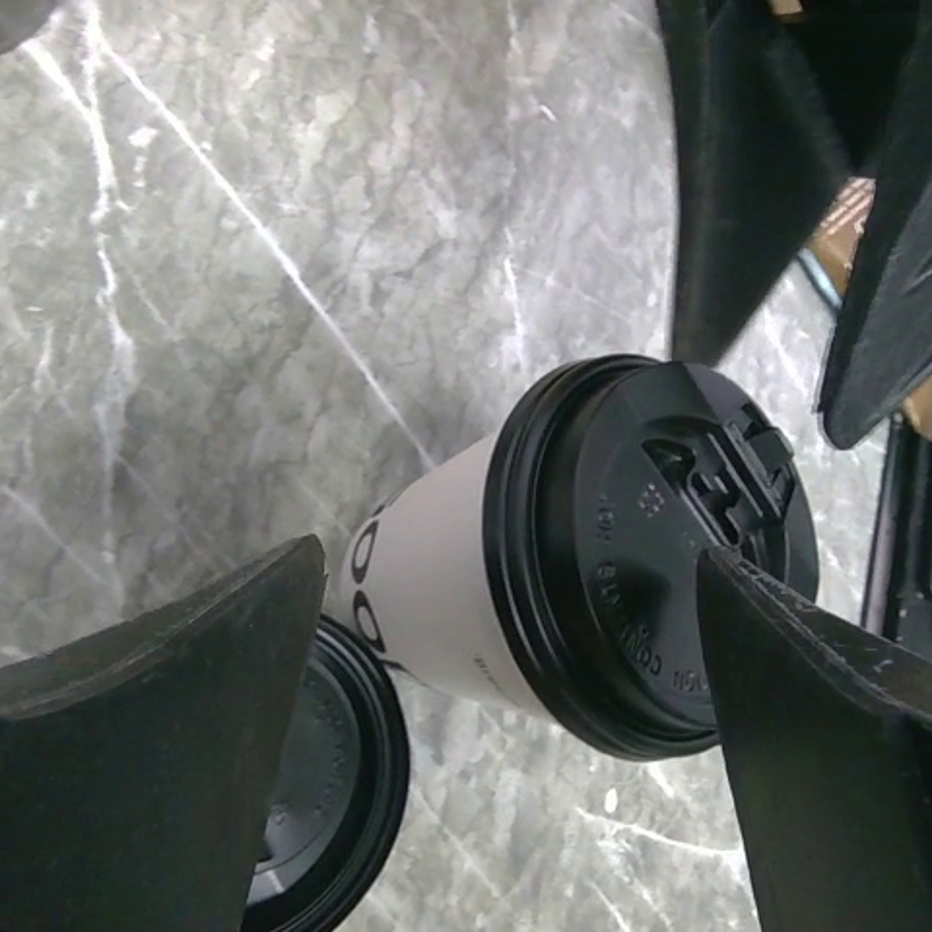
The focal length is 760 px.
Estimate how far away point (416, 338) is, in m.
0.28
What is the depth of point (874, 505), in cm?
43.8
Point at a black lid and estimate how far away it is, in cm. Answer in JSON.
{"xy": [641, 465], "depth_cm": 16.3}
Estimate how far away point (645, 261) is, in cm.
35.9
